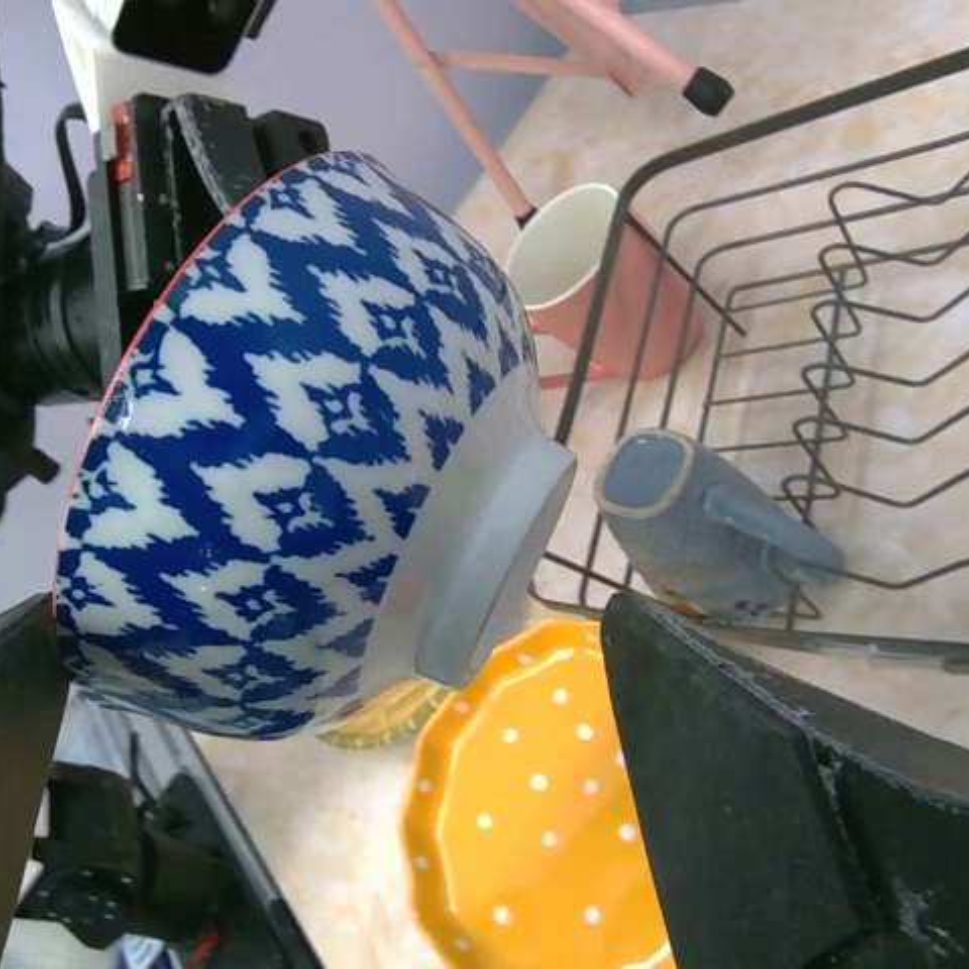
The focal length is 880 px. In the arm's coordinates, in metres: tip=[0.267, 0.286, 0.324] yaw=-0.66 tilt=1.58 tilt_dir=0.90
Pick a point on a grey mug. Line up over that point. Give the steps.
Grey mug: pixel (717, 546)
Spot straight below the gripper: (873, 949)
Error right in the image ≈ 0.012 m (measured parallel to the ground, though from here the point appears left of the landing spot)
Error up in the image ≈ 0.137 m
Image right, in the arm's axes = (cos(yaw), sin(yaw)) = (cos(-0.66), sin(-0.66)) = (0.790, -0.613)
Image up, in the arm's axes = (-sin(yaw), cos(yaw)) = (0.613, 0.790)
Move = error right * image right + error up * image up = 0.012 * (0.790, -0.613) + 0.137 * (0.613, 0.790) = (0.093, 0.101) m
Goal = tip + move = (0.267, 0.286) + (0.093, 0.101) = (0.360, 0.387) m
Length of the move = sqrt(0.093^2 + 0.101^2) = 0.137 m
Lined up to begin with (within 0.02 m)? 0.137 >= 0.02, so no
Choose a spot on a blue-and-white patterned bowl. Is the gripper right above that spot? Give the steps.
Blue-and-white patterned bowl: pixel (324, 473)
Spot straight below the gripper: (873, 949)
Error right in the image ≈ 0.024 m (measured parallel to the ground, though from here the point appears left of the landing spot)
Error up in the image ≈ -0.004 m
Image right, in the arm's axes = (cos(yaw), sin(yaw)) = (cos(-0.66), sin(-0.66)) = (0.790, -0.613)
Image up, in the arm's axes = (-sin(yaw), cos(yaw)) = (0.613, 0.790)
Move = error right * image right + error up * image up = 0.024 * (0.790, -0.613) + (-0.004) * (0.613, 0.790) = (0.017, -0.018) m
Goal = tip + move = (0.267, 0.286) + (0.017, -0.018) = (0.284, 0.268) m
Length of the move = sqrt(0.017^2 + (-0.018)^2) = 0.025 m
Lined up (within 0.02 m)? 0.025 >= 0.02, so no
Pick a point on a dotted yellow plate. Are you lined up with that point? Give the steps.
Dotted yellow plate: pixel (531, 887)
Spot straight below the gripper: (873, 949)
Error right in the image ≈ -0.142 m
Error up in the image ≈ 0.051 m
Image right, in the arm's axes = (cos(yaw), sin(yaw)) = (cos(-0.66), sin(-0.66)) = (0.790, -0.613)
Image up, in the arm's axes = (-sin(yaw), cos(yaw)) = (0.613, 0.790)
Move = error right * image right + error up * image up = -0.142 * (0.790, -0.613) + 0.051 * (0.613, 0.790) = (-0.081, 0.127) m
Goal = tip + move = (0.267, 0.286) + (-0.081, 0.127) = (0.186, 0.413) m
Length of the move = sqrt((-0.081)^2 + 0.127^2) = 0.151 m
Lined up (within 0.02 m)? 0.151 >= 0.02, so no
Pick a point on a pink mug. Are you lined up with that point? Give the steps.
Pink mug: pixel (562, 241)
Spot straight below the gripper: (873, 949)
Error right in the image ≈ -0.013 m
Error up in the image ≈ 0.370 m
Image right, in the arm's axes = (cos(yaw), sin(yaw)) = (cos(-0.66), sin(-0.66)) = (0.790, -0.613)
Image up, in the arm's axes = (-sin(yaw), cos(yaw)) = (0.613, 0.790)
Move = error right * image right + error up * image up = -0.013 * (0.790, -0.613) + 0.370 * (0.613, 0.790) = (0.217, 0.300) m
Goal = tip + move = (0.267, 0.286) + (0.217, 0.300) = (0.484, 0.586) m
Length of the move = sqrt(0.217^2 + 0.300^2) = 0.370 m
Lined up (within 0.02 m)? 0.370 >= 0.02, so no
